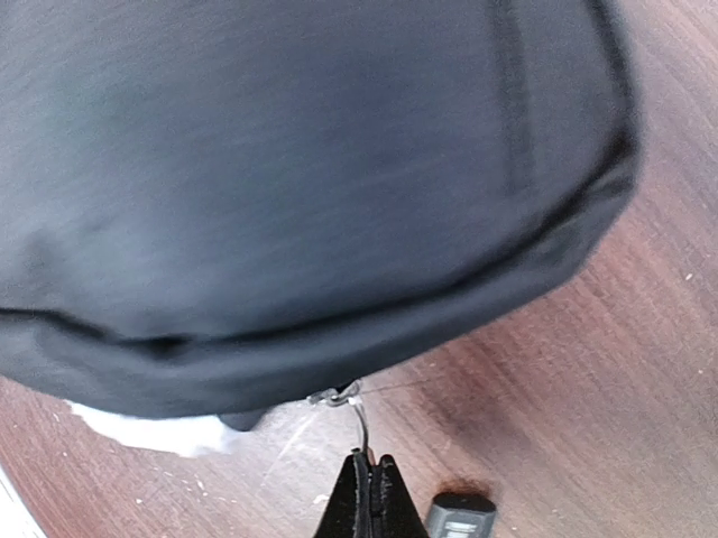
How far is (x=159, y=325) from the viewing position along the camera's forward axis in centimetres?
13.6

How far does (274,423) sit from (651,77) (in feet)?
0.645

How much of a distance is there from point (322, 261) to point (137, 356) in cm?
9.2

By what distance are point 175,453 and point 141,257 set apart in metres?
0.086

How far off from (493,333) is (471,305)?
12 millimetres

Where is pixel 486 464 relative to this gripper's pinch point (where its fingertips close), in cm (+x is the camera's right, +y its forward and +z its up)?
(4.1, 2.5, -1.5)

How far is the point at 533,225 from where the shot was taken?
0.115 meters

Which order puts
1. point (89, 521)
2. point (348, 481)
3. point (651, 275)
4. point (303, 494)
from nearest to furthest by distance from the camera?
point (348, 481), point (651, 275), point (303, 494), point (89, 521)

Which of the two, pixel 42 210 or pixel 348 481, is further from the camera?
pixel 42 210

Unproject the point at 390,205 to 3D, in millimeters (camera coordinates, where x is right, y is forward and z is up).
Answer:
(9, 122, 20)

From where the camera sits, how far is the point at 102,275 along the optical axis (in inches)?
5.38

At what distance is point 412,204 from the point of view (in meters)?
0.121

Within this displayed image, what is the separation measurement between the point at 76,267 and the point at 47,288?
27mm

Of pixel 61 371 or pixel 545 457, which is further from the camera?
pixel 61 371

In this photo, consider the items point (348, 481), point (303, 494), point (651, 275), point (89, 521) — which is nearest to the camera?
point (348, 481)

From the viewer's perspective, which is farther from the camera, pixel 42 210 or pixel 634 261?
pixel 42 210

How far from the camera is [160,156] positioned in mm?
129

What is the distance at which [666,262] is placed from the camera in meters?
0.106

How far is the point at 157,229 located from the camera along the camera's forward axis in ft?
0.432

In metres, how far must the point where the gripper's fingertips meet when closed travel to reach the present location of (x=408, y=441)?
0.033

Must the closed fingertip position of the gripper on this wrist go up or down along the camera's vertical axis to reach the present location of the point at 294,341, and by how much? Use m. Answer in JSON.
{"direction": "up", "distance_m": 0.029}

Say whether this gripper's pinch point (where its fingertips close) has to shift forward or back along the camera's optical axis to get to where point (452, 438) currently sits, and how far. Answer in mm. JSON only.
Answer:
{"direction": "forward", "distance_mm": 27}

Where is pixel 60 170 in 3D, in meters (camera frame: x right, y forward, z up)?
(-0.140, 0.132, 0.044)

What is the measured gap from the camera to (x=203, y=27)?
0.122 m

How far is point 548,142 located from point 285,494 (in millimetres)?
163

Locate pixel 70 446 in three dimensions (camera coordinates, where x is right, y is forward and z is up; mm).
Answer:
(-166, 153, -102)

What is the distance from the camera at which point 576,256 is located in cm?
11.3
